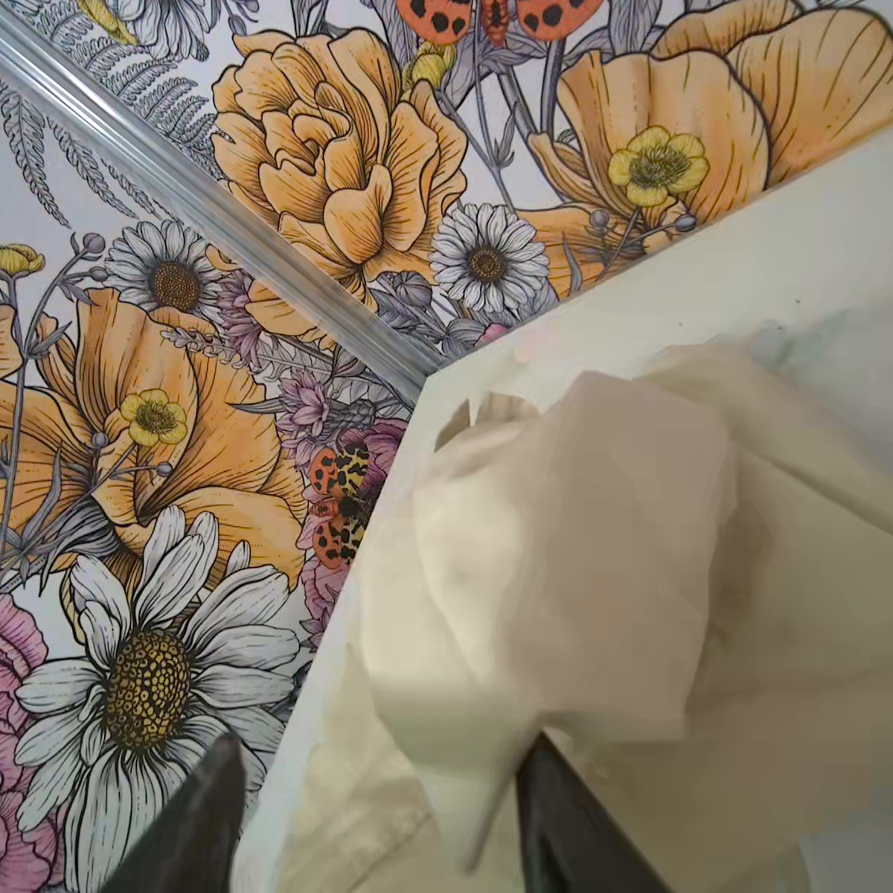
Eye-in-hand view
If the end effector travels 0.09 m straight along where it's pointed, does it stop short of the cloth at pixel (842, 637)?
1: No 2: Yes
1
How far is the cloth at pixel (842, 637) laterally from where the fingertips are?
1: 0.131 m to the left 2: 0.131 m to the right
2
